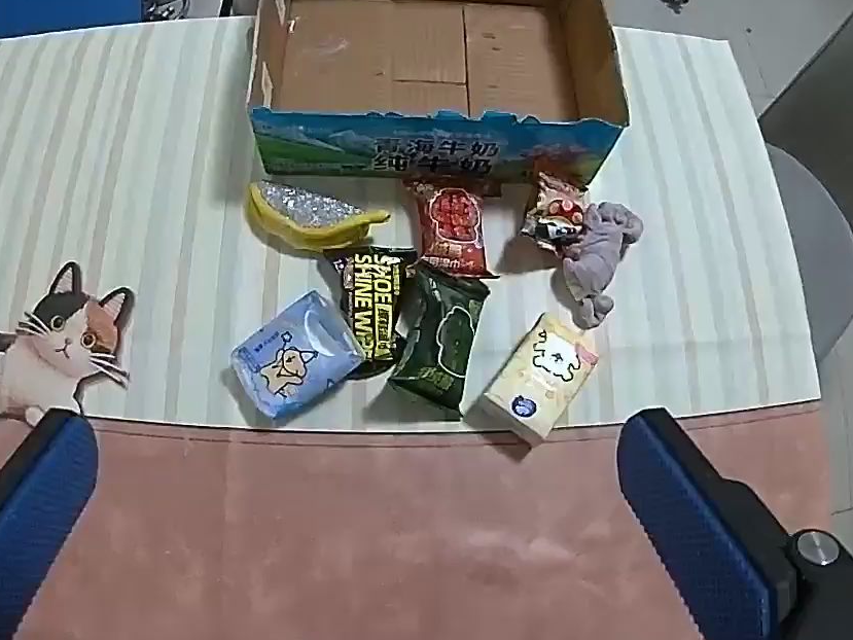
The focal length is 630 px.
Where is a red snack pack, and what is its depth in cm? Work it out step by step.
Position in the image: (453, 227)
Edges: (418, 234), (482, 227)
Size in pixels = sqrt((482 - 418)^2 + (234 - 227)^2) = 64 px
Physical size: about 6.0 cm
Distance = focal length * physical size / size in pixels = 630 * 6.0 / 64 = 59.1 cm
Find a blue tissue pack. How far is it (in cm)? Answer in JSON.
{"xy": [296, 366], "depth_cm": 50.5}
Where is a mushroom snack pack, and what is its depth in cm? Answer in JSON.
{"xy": [558, 211], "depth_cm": 56.2}
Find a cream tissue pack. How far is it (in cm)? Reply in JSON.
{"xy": [541, 379], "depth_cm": 48.9}
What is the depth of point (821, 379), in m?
1.194
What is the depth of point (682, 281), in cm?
57.0
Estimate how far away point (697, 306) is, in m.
0.559
